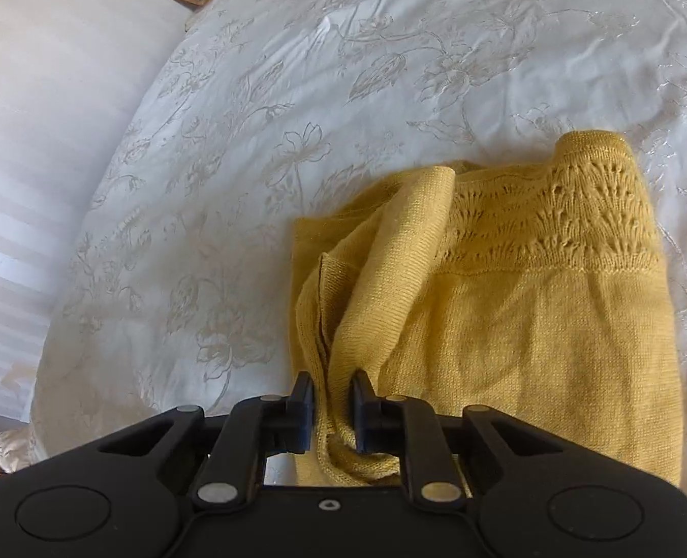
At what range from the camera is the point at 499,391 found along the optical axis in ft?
0.469

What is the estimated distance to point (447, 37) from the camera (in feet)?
0.824

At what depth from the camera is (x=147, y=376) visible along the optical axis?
0.325 meters

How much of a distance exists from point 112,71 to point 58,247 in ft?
2.284

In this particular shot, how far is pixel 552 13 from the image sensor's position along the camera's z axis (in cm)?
19.8

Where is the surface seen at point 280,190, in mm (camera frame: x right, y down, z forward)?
(-49, -70, 291)

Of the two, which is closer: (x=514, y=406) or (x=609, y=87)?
(x=514, y=406)

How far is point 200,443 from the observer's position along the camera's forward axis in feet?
0.269

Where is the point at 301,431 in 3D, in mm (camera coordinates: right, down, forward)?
(-11, 41, 97)

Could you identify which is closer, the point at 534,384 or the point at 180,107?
the point at 534,384

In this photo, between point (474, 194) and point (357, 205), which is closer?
point (474, 194)

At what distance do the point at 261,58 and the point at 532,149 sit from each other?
391mm

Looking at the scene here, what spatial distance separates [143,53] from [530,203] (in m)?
1.607

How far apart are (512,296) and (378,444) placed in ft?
0.287

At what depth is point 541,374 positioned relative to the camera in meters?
0.135

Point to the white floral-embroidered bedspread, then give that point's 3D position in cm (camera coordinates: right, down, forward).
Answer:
(276,113), at (-6.6, -16.5, 34.7)

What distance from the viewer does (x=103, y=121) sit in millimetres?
1095

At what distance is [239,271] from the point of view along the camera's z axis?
286mm
